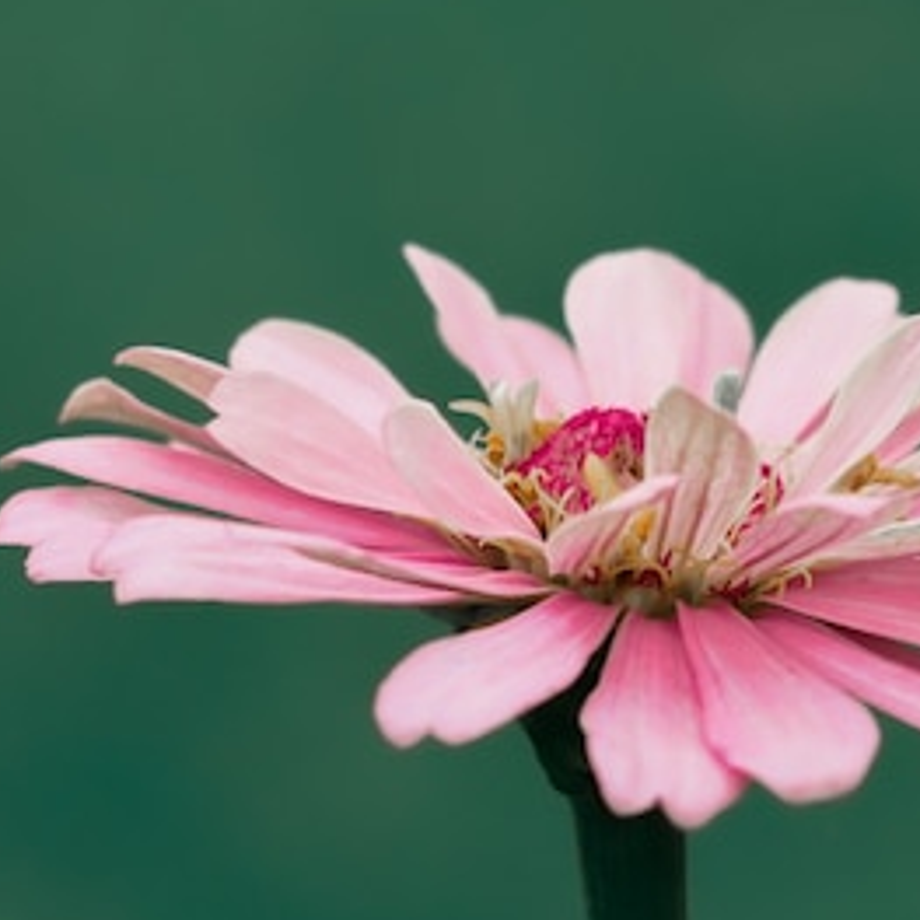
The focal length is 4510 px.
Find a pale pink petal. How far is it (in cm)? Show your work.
Pixel: (222, 491)
Opposite edges: (5, 456), (449, 550)
Size in pixels = √((449 − 5)² + (550 − 456)²) = 454 px
Real size ≈ 2.6 cm
Depth = focal length × real size / size in pixels = 4510 × 2.6 / 454 = 25.8 cm
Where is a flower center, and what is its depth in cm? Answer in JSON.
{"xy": [578, 463], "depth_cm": 26.1}
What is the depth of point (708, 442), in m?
0.246
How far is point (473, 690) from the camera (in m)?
0.231
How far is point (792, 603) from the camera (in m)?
0.252
